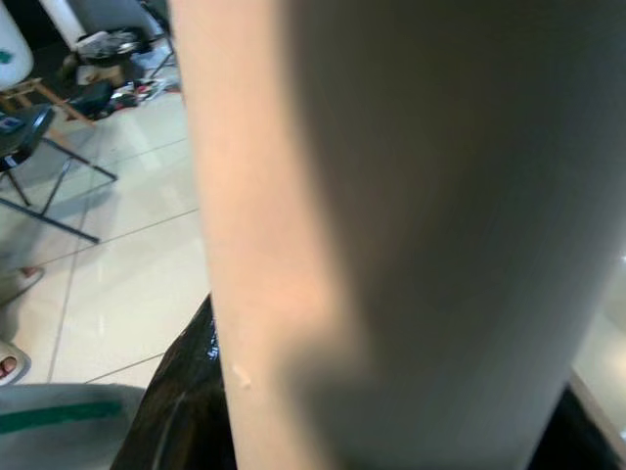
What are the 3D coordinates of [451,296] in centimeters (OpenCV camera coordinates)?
(1.8, 0.9, 5.3)

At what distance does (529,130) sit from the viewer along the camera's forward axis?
4.6cm

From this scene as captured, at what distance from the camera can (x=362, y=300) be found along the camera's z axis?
0.173 feet

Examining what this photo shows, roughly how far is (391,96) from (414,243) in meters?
0.018

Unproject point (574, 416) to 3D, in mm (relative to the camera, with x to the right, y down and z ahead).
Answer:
(41, 29, 61)

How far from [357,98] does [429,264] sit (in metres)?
0.023

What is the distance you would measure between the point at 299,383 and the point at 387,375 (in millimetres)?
13

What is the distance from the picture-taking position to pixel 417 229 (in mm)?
49

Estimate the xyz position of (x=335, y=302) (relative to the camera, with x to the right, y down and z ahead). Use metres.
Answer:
(0.003, 0.010, 0.053)

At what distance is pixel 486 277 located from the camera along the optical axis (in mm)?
52

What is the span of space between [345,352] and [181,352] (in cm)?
2.8

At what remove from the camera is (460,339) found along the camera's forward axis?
0.181ft

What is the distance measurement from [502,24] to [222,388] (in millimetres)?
61

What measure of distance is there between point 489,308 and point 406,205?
0.020 metres

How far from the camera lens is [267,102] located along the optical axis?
0.155 ft

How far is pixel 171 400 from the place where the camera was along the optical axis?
0.059 m

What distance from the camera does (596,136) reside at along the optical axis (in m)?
0.047

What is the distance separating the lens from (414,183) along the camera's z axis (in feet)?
0.155
